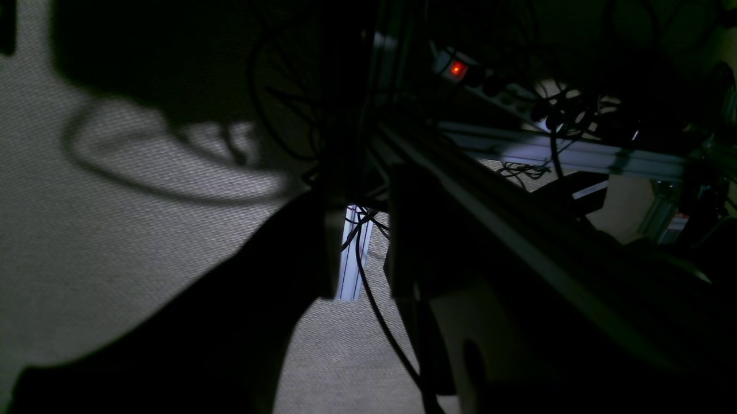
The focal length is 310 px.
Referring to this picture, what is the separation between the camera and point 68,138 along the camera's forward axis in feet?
1.863

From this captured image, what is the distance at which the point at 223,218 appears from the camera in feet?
2.188

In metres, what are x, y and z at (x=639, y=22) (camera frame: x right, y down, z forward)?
(0.496, -0.353, 0.575)

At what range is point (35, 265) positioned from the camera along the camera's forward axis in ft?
2.167

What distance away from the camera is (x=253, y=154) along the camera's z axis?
620 millimetres

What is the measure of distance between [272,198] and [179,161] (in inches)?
7.29

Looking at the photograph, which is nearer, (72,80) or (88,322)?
(72,80)

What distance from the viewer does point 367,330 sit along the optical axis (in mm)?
846

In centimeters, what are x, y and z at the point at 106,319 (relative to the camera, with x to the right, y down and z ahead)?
(-64.1, 26.3, 73.8)

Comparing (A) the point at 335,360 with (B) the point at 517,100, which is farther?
(A) the point at 335,360

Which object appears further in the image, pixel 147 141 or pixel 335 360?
pixel 335 360

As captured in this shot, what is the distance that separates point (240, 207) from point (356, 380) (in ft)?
2.023

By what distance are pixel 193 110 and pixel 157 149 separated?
0.351ft

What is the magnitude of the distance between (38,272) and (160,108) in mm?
484

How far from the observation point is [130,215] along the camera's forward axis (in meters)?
0.640

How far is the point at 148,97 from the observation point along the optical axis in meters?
0.556

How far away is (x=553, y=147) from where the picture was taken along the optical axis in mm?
622

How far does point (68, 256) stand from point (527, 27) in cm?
102.2

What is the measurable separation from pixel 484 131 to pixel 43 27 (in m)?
0.771

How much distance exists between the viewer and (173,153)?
60.1 centimetres

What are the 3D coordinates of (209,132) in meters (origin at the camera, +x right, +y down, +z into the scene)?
(-0.314, -0.148, 0.593)
